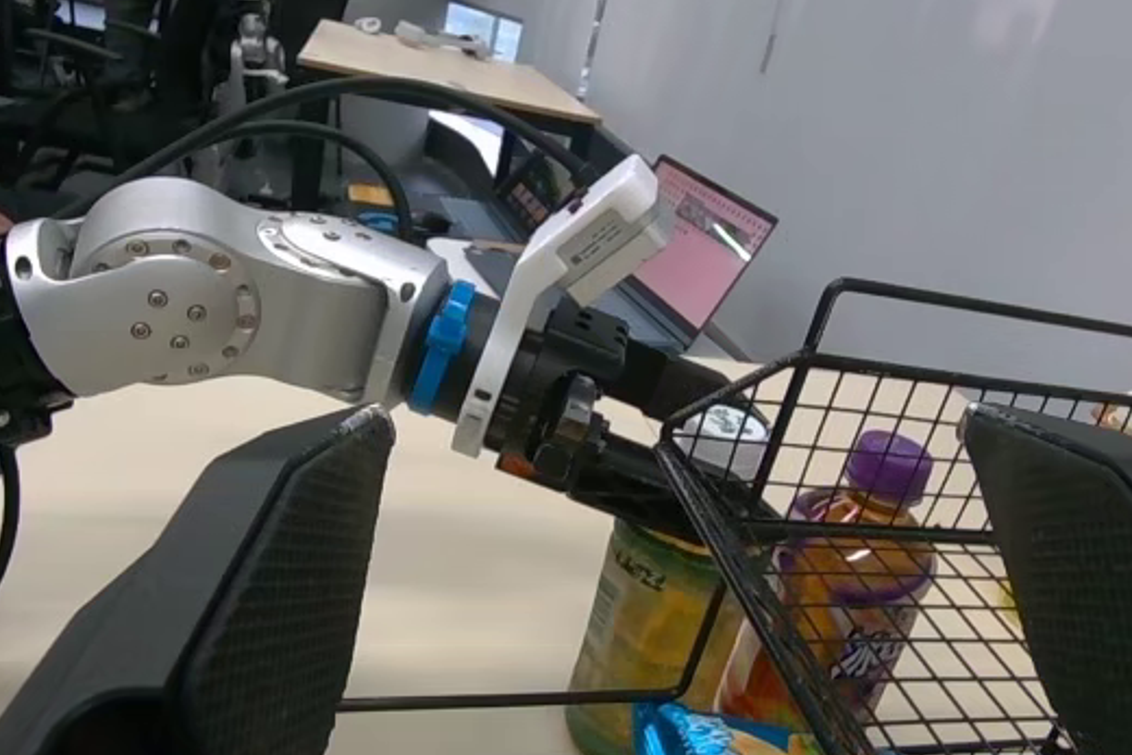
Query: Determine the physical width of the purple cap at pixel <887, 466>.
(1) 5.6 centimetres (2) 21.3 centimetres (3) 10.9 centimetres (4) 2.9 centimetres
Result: (4) 2.9 centimetres
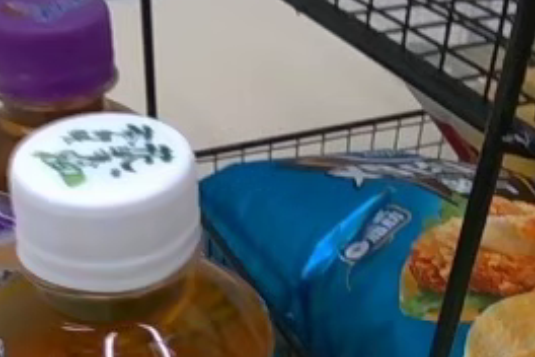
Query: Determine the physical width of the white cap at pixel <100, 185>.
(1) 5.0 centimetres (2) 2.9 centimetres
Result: (2) 2.9 centimetres
